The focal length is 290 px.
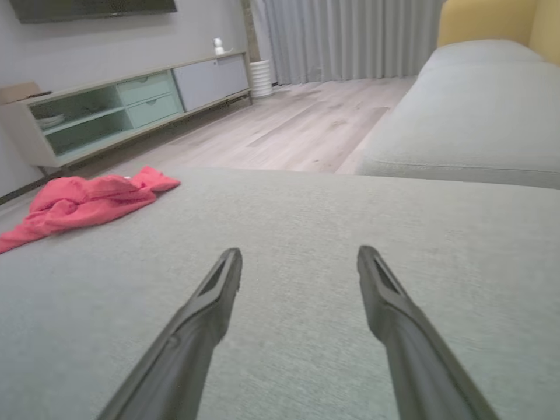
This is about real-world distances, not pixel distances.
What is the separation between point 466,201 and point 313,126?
1852 mm

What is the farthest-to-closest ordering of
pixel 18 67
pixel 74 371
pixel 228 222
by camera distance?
1. pixel 18 67
2. pixel 228 222
3. pixel 74 371

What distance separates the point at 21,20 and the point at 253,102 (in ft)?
6.39

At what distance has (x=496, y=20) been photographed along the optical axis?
201.2 cm

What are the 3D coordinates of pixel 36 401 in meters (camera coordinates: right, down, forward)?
(-0.193, 0.151, 0.215)

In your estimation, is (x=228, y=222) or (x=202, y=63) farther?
(x=202, y=63)

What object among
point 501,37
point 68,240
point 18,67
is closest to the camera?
point 68,240

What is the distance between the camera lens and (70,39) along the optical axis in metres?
1.99

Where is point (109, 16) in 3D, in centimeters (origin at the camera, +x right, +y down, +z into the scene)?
(-119.9, -136.0, 213.2)

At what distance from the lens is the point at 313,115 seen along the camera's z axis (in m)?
2.37

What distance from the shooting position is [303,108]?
2612 millimetres

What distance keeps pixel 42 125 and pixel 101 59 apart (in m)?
0.74

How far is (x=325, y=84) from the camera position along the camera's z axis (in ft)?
11.69

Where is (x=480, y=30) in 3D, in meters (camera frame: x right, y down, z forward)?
(1.480, -1.331, 2.091)

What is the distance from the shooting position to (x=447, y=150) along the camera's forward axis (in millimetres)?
523

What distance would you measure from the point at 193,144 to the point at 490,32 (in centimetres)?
232.4

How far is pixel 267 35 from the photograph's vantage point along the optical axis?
3758mm

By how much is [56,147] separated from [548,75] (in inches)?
98.63

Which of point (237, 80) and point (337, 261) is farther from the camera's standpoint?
point (237, 80)

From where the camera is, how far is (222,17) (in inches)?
122.36

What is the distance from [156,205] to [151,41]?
260.7 centimetres

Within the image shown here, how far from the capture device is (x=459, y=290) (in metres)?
0.21
